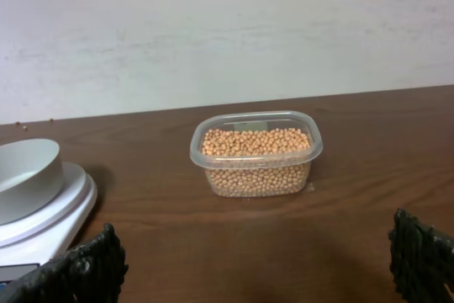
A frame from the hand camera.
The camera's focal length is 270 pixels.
The vertical direction in the picture that takes the bowl located at (22,165) to the scale located at (22,242) is down.
Best lateral move for the gripper to clear the scale located at (22,242): right.
Looking at the gripper, you'd find the bowl located at (22,165) off to the left in this shot.
